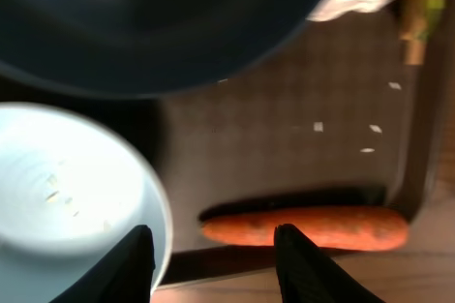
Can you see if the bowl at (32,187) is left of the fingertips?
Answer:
Yes
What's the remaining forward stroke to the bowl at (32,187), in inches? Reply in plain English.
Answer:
The approach-axis offset between the TCP and the bowl at (32,187) is 2.6in.
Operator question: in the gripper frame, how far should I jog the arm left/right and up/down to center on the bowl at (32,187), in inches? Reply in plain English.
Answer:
The alignment correction needed for the bowl at (32,187) in gripper coordinates is 3.9in left and 1.2in down.
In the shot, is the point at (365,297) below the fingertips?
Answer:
Yes.
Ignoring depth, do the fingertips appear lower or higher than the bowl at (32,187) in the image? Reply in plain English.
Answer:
In the image, the fingertips appear lower than the bowl at (32,187).
